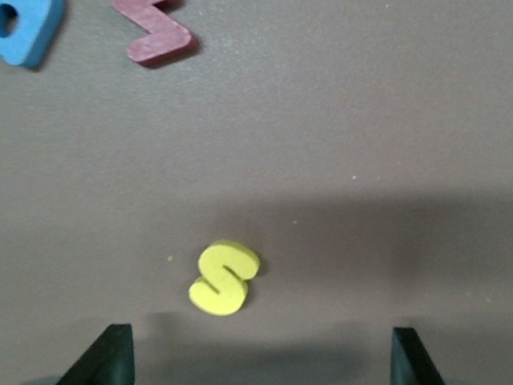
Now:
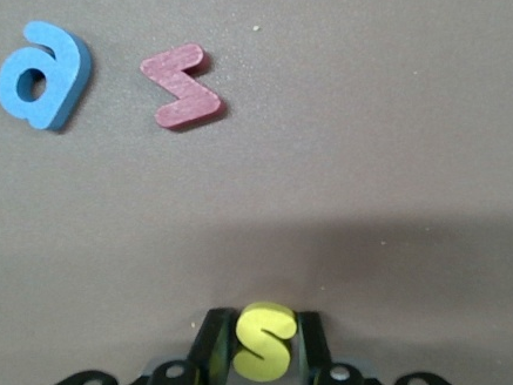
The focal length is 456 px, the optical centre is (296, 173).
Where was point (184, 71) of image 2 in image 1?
[155, 5]
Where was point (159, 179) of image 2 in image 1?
[133, 115]
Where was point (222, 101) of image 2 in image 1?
[193, 36]
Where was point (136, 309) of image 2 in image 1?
[114, 243]
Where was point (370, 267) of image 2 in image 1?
[341, 201]
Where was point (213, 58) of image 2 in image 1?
out of view
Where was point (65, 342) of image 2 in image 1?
[46, 275]
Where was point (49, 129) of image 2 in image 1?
[24, 66]
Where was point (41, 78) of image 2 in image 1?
[14, 13]
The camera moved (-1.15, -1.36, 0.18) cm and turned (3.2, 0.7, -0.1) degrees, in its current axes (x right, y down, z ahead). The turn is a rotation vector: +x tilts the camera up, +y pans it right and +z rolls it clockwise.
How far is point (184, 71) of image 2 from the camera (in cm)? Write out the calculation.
Same point in image 1: (155, 5)
Lens distortion: small
Without the rotation = (155, 5) rotated by (-3.2, -0.7, 0.1) degrees = (152, 33)
Disparity in y = 33 - 71 = -38 px
Pixels from centre = 33 - 173 = -140 px
Depth = (focal length × move down - pixels from centre × move ahead) / disparity = (456 × (-1.36) - (-140) × 0.18) / (-38) = (-620.16 - (-25.2)) / (-38) = -594.96 / (-38) = 15.7 cm
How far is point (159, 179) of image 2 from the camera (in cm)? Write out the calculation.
Same point in image 1: (133, 115)
Lens distortion: small
Without the rotation = (133, 115) rotated by (-3.2, -0.7, 0.1) degrees = (128, 140)
Disparity in y = 140 - 179 = -39 px
Pixels from centre = 140 - 173 = -33 px
Depth = (focal length × move down - pixels from centre × move ahead) / disparity = (456 × (-1.36) - (-33) × 0.18) / (-39) = (-620.16 - (-5.94)) / (-39) = -614.22 / (-39) = 15.7 cm
